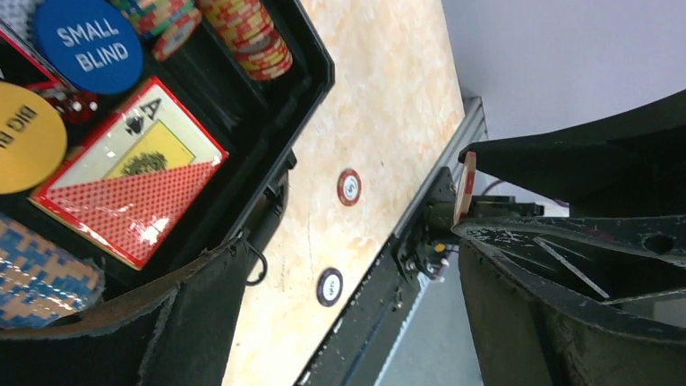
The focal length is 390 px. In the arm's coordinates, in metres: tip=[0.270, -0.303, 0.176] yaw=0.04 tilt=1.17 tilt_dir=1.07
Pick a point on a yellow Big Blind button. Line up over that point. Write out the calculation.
Yellow Big Blind button: at (17, 131)
Where the gripper would land: (186, 234)
Gap right in the picture ~ -0.081 m
Gap up in the picture ~ 0.048 m
Picture right, in the arm's axes = (cos(yaw), sin(yaw)) = (cos(0.04), sin(0.04)) = (0.999, 0.040)
Picture up, in the arm's axes = (-sin(yaw), cos(yaw)) = (-0.040, 0.999)
Move = gap right * picture right + gap up * picture up = -0.081 * (0.999, 0.040) + 0.048 * (-0.040, 0.999) = (-0.083, 0.045) m
Target = tip + move = (0.270, -0.303) + (-0.083, 0.045) = (0.187, -0.258) m
Length of the move = sqrt((-0.083)**2 + 0.045**2) = 0.094 m
Lined up before the move (within 0.02 m)? 0.094 >= 0.02, so no
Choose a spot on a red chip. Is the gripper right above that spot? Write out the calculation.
Red chip: at (349, 182)
Where the gripper would land: (186, 234)
Gap right in the picture ~ 0.208 m
Gap up in the picture ~ 0.047 m
Picture right, in the arm's axes = (cos(yaw), sin(yaw)) = (cos(0.04), sin(0.04)) = (0.999, 0.040)
Picture up, in the arm's axes = (-sin(yaw), cos(yaw)) = (-0.040, 0.999)
Move = gap right * picture right + gap up * picture up = 0.208 * (0.999, 0.040) + 0.047 * (-0.040, 0.999) = (0.206, 0.055) m
Target = tip + move = (0.270, -0.303) + (0.206, 0.055) = (0.476, -0.248) m
Length of the move = sqrt(0.206**2 + 0.055**2) = 0.213 m
Lined up (within 0.02 m)? 0.213 >= 0.02, so no
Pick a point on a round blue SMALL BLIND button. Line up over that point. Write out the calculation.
Round blue SMALL BLIND button: at (88, 43)
Where the gripper would land: (186, 234)
Gap right in the picture ~ -0.055 m
Gap up in the picture ~ 0.096 m
Picture right, in the arm's axes = (cos(yaw), sin(yaw)) = (cos(0.04), sin(0.04)) = (0.999, 0.040)
Picture up, in the arm's axes = (-sin(yaw), cos(yaw)) = (-0.040, 0.999)
Move = gap right * picture right + gap up * picture up = -0.055 * (0.999, 0.040) + 0.096 * (-0.040, 0.999) = (-0.059, 0.094) m
Target = tip + move = (0.270, -0.303) + (-0.059, 0.094) = (0.211, -0.209) m
Length of the move = sqrt((-0.059)**2 + 0.094**2) = 0.111 m
Lined up before the move (within 0.02 m)? 0.111 >= 0.02, so no
